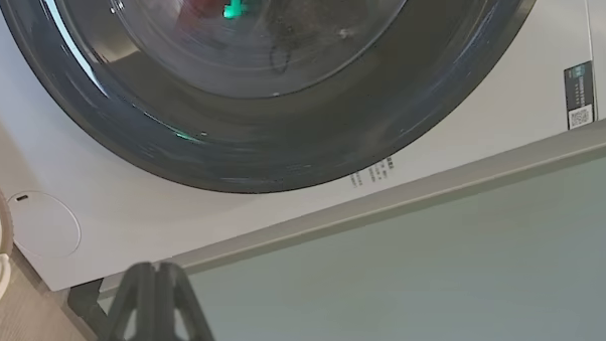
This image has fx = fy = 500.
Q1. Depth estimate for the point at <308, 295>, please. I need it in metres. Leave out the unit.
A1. 0.672

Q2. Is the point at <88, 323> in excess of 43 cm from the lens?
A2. Yes

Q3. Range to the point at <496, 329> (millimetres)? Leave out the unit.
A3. 710

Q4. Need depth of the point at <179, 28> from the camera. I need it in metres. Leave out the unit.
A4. 0.506

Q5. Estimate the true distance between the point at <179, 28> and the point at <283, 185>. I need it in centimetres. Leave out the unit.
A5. 19.3

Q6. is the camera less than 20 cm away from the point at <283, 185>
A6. No

